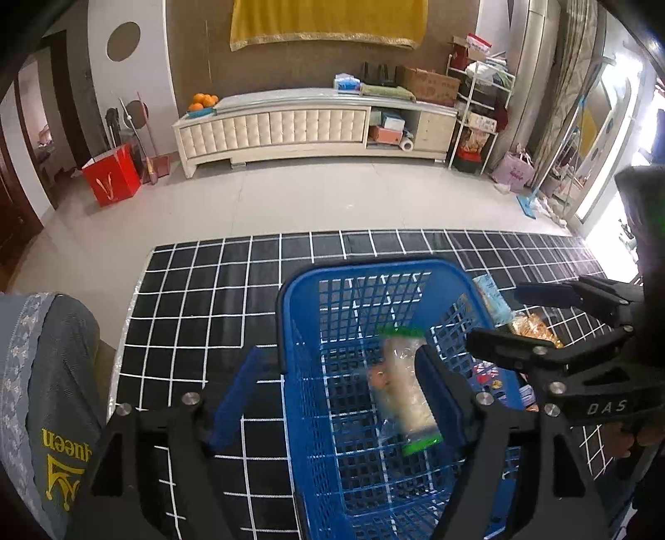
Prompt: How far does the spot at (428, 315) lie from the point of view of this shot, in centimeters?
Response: About 27.6 cm

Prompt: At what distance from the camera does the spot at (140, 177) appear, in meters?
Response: About 1.330 m

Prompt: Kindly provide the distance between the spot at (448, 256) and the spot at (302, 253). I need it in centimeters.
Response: About 25.5 cm

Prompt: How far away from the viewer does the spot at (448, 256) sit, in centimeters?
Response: About 42.2 cm

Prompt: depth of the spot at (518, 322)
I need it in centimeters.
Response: About 32.3 cm

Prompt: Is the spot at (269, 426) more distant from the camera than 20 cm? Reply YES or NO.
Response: YES

